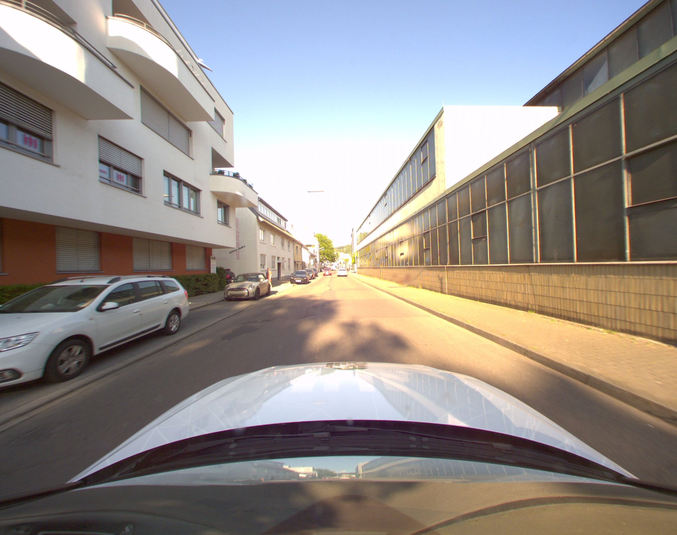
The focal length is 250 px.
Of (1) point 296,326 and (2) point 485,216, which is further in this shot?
(2) point 485,216

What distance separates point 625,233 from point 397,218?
15.7 metres

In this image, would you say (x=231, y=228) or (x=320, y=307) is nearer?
(x=320, y=307)

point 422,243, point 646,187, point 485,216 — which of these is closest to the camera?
point 646,187

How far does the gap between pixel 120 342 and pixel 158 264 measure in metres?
10.1

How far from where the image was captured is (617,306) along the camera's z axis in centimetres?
471

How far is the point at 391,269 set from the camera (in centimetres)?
2234

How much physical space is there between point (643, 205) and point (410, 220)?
12473 mm

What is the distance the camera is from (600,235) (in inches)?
201

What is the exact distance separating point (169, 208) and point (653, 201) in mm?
15348

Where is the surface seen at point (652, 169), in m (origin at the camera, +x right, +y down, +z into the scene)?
(5.21, -1.61, 4.27)

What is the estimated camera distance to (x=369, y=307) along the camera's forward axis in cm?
976

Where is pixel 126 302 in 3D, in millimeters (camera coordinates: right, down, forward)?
(-4523, 748, 5287)

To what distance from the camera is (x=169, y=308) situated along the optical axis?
6291 millimetres

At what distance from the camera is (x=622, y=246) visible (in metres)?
4.69

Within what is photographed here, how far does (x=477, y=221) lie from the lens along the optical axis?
31.0 feet

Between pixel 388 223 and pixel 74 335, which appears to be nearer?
pixel 74 335

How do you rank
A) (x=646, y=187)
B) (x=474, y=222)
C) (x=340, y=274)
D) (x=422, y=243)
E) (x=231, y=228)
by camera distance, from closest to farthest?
1. (x=646, y=187)
2. (x=474, y=222)
3. (x=422, y=243)
4. (x=231, y=228)
5. (x=340, y=274)

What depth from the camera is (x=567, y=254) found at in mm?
5861

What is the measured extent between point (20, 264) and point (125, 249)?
12.0ft

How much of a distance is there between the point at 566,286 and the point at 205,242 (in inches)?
628

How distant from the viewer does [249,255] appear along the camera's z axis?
78.3ft

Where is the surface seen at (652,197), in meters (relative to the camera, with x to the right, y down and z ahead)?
(5.22, -1.14, 4.28)
